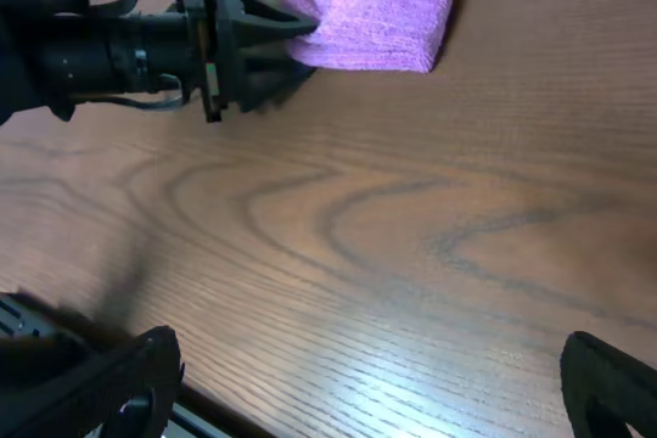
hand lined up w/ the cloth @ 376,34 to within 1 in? no
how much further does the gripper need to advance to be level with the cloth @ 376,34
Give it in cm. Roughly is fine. 27
